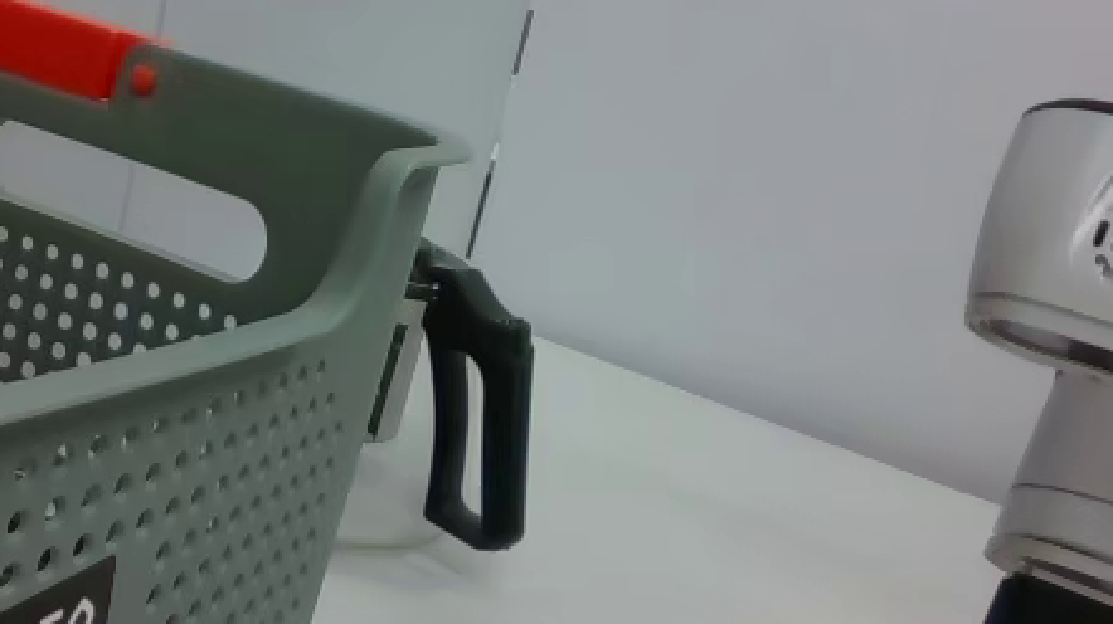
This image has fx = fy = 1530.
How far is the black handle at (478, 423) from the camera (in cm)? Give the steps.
Real size ≈ 11.1 cm
Edge pixels: (472, 268), (484, 550)
Size in the image = sqrt((484 - 472)^2 + (550 - 268)^2) = 282 px
Depth = focal length * real size / size in the image = 1530 * 11.1 / 282 = 60.2 cm
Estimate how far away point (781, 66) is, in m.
0.941
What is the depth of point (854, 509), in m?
0.810
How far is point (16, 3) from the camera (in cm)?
49.0
